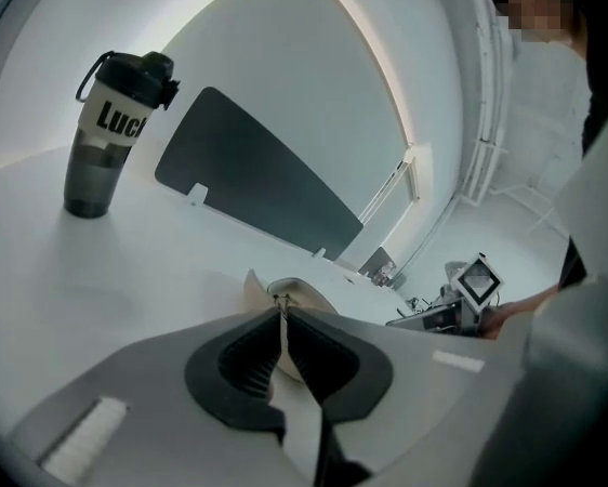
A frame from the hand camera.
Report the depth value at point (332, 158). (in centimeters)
Around 71.2cm
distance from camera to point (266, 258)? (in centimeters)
Around 41.0cm
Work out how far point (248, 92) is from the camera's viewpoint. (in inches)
Around 14.9in
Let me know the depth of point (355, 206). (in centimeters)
Around 102.2cm
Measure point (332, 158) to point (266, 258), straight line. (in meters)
Around 0.582m
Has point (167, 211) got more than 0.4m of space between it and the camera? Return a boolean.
False
